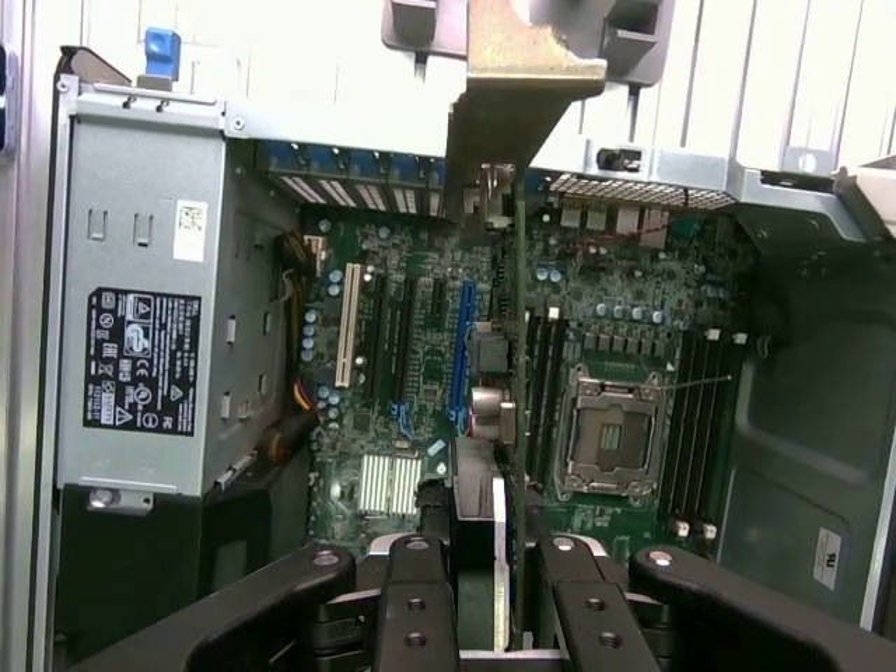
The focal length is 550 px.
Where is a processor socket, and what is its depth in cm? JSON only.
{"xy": [611, 430], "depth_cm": 40.2}
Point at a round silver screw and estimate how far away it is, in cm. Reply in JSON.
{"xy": [661, 559], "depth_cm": 10.4}
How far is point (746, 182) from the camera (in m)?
0.260
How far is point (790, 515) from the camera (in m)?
0.339
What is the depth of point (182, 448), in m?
0.250
